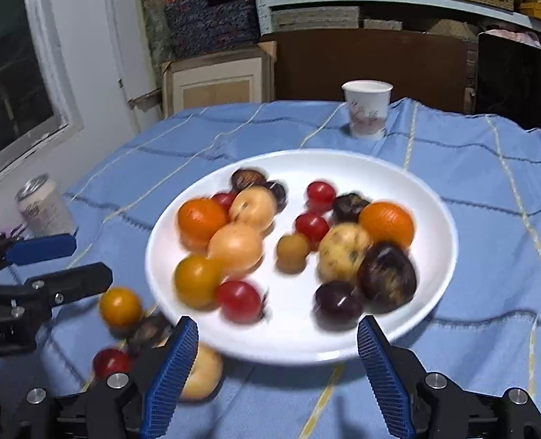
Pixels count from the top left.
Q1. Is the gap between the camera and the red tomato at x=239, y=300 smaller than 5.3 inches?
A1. no

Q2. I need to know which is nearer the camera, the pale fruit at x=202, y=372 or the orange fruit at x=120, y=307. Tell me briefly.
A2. the pale fruit

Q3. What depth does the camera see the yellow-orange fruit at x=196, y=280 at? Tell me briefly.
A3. Approximately 7.7 inches.

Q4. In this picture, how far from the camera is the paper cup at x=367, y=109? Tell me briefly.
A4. Somewhere near 15.9 inches.

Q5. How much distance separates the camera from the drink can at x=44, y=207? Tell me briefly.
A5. Its depth is about 11.7 inches.

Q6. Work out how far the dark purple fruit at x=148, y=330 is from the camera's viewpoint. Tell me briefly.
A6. The depth is 7.5 inches.

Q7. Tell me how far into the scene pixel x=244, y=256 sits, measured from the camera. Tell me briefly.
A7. It's roughly 9.0 inches from the lens.

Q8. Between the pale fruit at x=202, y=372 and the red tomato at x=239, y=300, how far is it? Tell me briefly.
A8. They're about 2.1 inches apart.

